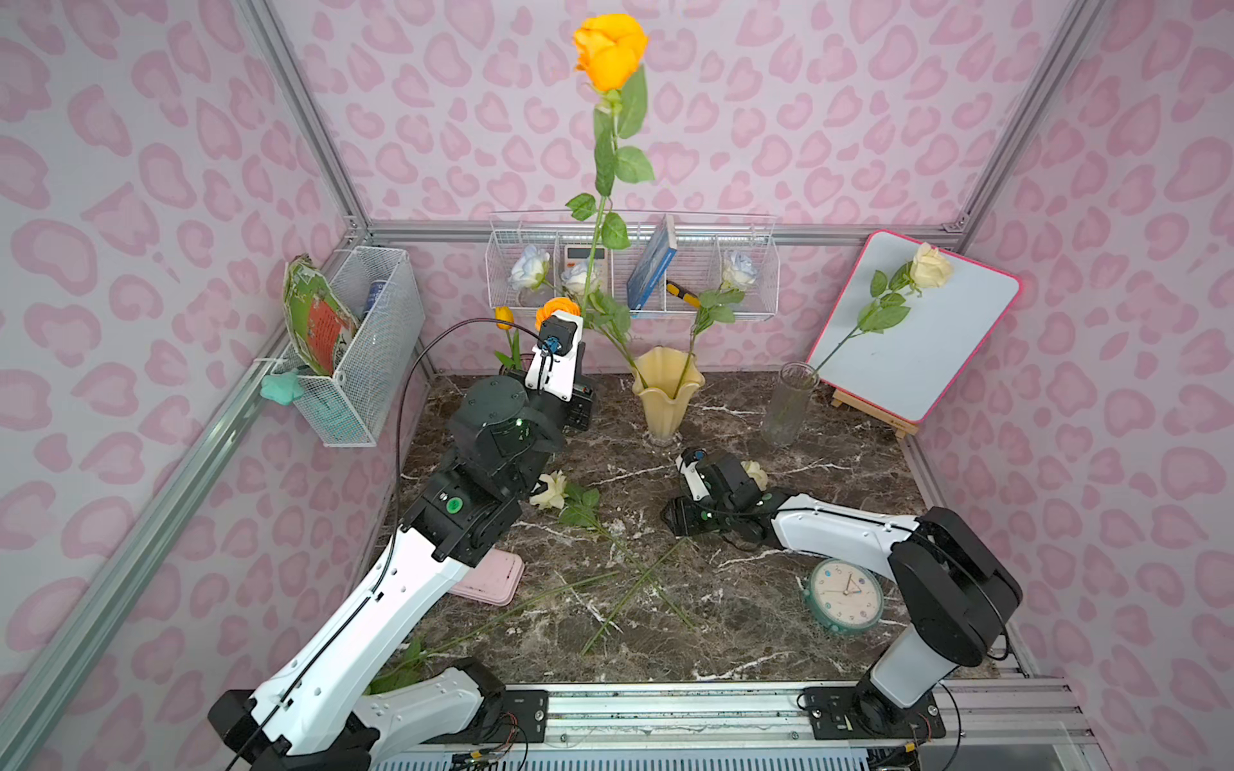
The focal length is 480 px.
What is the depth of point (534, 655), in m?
0.813
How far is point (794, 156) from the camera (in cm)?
88.2
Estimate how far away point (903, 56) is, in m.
0.766
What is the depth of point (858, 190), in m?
0.929
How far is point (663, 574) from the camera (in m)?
0.899
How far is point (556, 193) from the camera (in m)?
0.935
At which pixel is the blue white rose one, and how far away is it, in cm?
(529, 271), 80.6 cm
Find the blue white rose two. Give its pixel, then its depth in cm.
(739, 271), 83.8 cm
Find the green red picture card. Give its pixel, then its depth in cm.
(321, 325), 77.0 cm
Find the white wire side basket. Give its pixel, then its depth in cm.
(349, 407), 74.7 cm
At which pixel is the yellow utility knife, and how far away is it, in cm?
(676, 290), 99.9 cm
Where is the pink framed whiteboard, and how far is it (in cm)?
(924, 369), 96.7 cm
